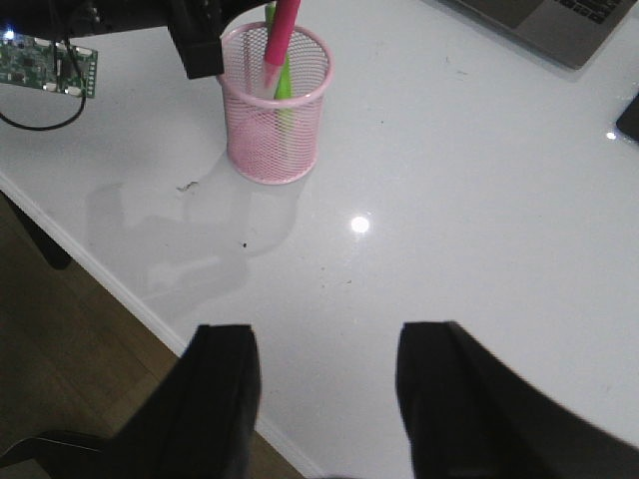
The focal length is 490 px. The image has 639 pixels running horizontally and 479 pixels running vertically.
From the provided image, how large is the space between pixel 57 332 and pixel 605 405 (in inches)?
44.95

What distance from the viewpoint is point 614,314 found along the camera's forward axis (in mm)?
389

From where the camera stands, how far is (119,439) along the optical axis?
0.255 ft

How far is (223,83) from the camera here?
348 mm

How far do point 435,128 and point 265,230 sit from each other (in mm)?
200

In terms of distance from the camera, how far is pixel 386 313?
37.3 cm

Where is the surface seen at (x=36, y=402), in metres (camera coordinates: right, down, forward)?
(-0.605, 0.378, 1.071)

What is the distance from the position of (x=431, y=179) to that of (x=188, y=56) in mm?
249

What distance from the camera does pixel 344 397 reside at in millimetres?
339

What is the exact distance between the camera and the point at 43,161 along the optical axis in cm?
41.8

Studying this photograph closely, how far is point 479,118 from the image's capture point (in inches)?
19.22

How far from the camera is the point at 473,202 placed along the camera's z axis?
0.434 meters

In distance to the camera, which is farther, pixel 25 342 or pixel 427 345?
pixel 25 342

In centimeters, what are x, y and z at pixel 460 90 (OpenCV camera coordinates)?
(14.8, -14.1, 50.7)

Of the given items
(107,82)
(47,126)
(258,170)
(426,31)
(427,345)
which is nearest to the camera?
(427,345)

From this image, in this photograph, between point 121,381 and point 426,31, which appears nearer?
point 426,31

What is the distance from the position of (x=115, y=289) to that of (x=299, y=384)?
0.153 metres

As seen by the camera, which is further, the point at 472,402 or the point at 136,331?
the point at 136,331

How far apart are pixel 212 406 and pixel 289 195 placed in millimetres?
343

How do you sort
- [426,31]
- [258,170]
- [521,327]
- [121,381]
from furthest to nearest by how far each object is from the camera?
[121,381] > [426,31] > [258,170] > [521,327]

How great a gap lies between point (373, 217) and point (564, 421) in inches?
13.57

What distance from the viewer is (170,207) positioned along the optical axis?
1.333 feet

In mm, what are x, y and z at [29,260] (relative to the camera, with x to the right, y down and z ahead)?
(-716, 83, 1238)
